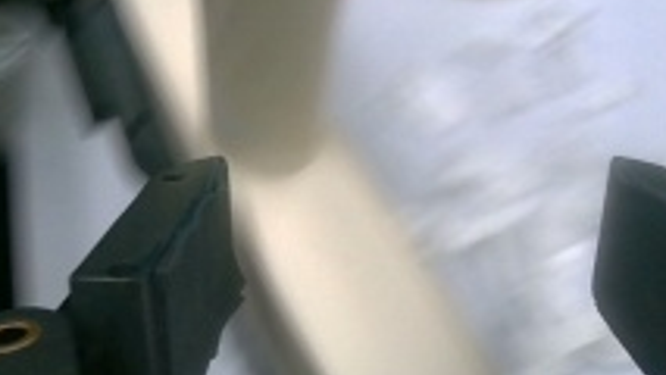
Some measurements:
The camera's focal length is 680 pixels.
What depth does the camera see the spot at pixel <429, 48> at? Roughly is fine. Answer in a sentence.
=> From where the picture was taken, the spot at pixel <429, 48> is about 37 cm away.
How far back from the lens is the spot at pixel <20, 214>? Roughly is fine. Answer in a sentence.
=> The spot at pixel <20, 214> sits 28 cm from the camera.
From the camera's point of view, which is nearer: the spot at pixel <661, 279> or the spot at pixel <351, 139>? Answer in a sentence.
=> Out of the spot at pixel <661, 279> and the spot at pixel <351, 139>, closest to the camera is the spot at pixel <661, 279>.
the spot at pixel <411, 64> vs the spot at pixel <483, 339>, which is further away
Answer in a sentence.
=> Of the spot at pixel <411, 64> and the spot at pixel <483, 339>, the more remote from the camera is the spot at pixel <411, 64>.
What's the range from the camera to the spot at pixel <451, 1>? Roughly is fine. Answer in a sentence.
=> The spot at pixel <451, 1> sits 40 cm from the camera.
